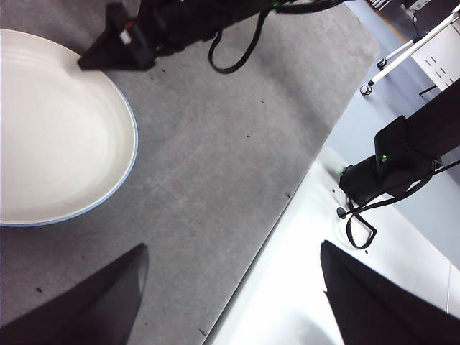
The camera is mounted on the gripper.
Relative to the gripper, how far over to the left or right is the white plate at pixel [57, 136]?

Left: 17.9 cm

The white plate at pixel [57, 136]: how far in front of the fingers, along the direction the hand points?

Approximately 21.7 cm

